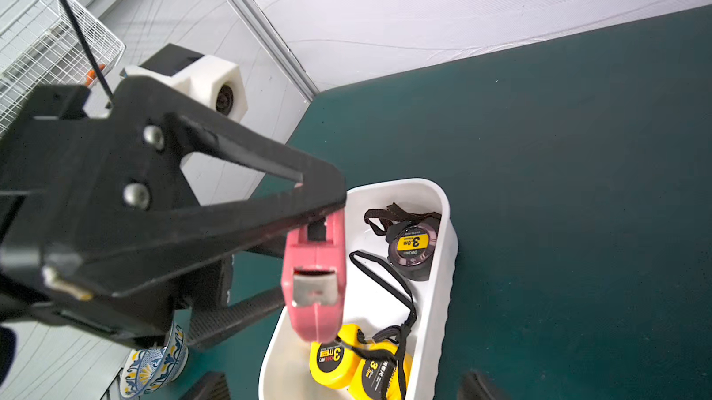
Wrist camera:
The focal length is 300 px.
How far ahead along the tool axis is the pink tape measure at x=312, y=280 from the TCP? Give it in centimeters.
Around 1.5 centimeters to go.
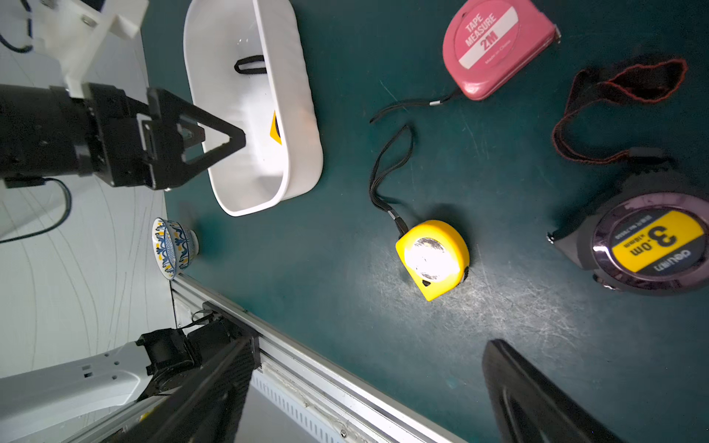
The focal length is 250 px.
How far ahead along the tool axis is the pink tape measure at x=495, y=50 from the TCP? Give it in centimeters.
Around 14.3 centimeters to go.
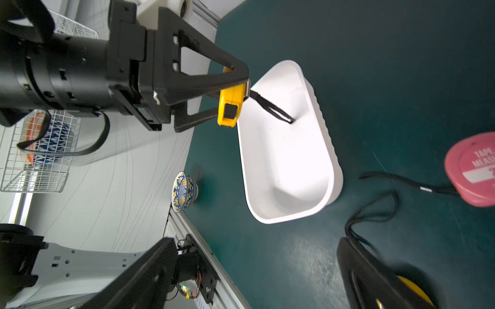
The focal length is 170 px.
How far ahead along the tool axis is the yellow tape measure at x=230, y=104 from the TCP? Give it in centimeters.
Around 11.1 centimeters to go.
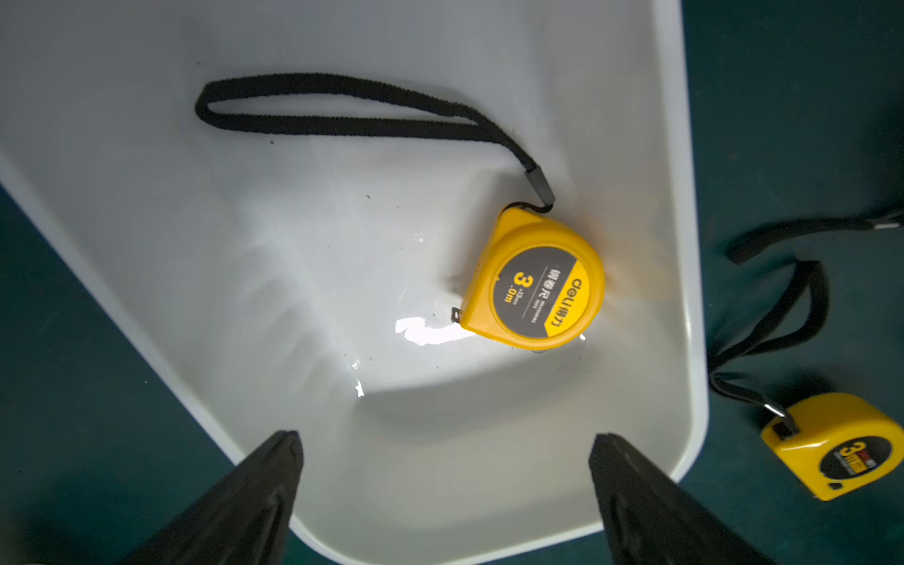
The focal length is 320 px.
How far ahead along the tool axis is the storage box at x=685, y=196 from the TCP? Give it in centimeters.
Around 2.2 centimeters to go.
